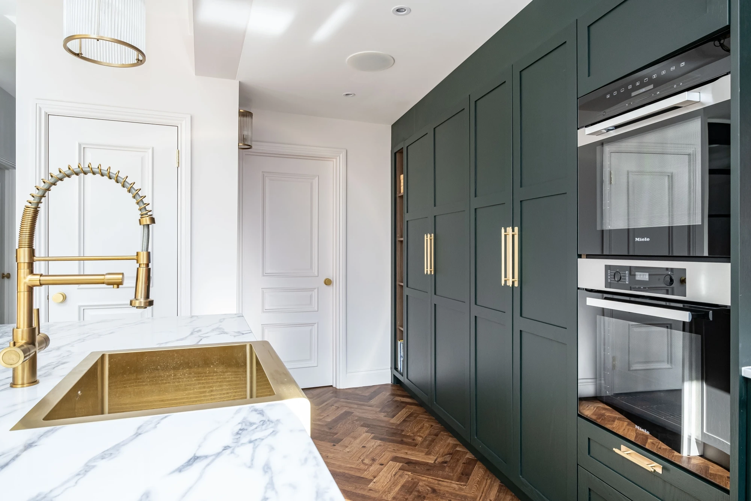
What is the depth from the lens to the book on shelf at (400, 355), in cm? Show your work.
Edge pixels: (400, 339), (400, 372)
True size across the line of sight ~ 28.0 cm
Size in pixels = 372 - 339 = 33 px
Focal length ~ 440 px
Depth = focal length * true size / size in pixels = 440 * 28.0 / 33 = 373.3 cm
